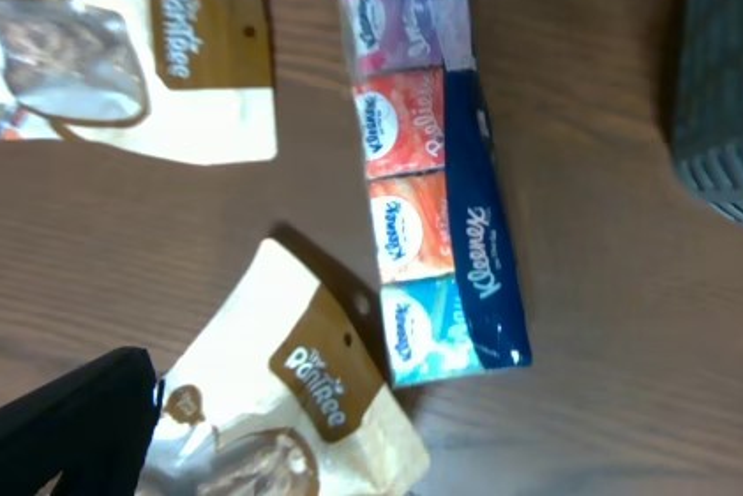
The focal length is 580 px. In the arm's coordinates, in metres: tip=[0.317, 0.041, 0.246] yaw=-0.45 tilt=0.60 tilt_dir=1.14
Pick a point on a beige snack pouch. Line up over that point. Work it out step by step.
Beige snack pouch: pixel (285, 424)
Going straight down, the gripper lands at: (430, 301)
Gap right in the picture ≈ -0.080 m
Gap up in the picture ≈ -0.070 m
Picture right, in the arm's axes = (cos(yaw), sin(yaw)) = (cos(-0.45), sin(-0.45)) = (0.900, -0.435)
Picture up, in the arm's axes = (-sin(yaw), cos(yaw)) = (0.435, 0.900)
Move = gap right × picture right + gap up × picture up = -0.080 × (0.900, -0.435) + (-0.070) × (0.435, 0.900) = (-0.102, -0.028) m
New position = tip + move = (0.317, 0.041) + (-0.102, -0.028) = (0.215, 0.013) m
Length of the move = √((-0.102)² + (-0.028)²) = 0.106 m
Already lined up (within 0.02 m)? 0.106 ≥ 0.02, so no
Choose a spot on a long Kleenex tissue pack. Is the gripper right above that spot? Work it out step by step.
Long Kleenex tissue pack: pixel (452, 313)
Going straight down, the gripper lands at: (430, 301)
Gap right in the picture ≈ 0.012 m
Gap up in the picture ≈ -0.006 m
Picture right, in the arm's axes = (cos(yaw), sin(yaw)) = (cos(-0.45), sin(-0.45)) = (0.900, -0.435)
Picture up, in the arm's axes = (-sin(yaw), cos(yaw)) = (0.435, 0.900)
Move = gap right × picture right + gap up × picture up = 0.012 × (0.900, -0.435) + (-0.006) × (0.435, 0.900) = (0.008, -0.011) m
New position = tip + move = (0.317, 0.041) + (0.008, -0.011) = (0.325, 0.030) m
Length of the move = √(0.008² + (-0.011)²) = 0.014 m
Lined up (within 0.02 m)? 0.014 < 0.02, so yes
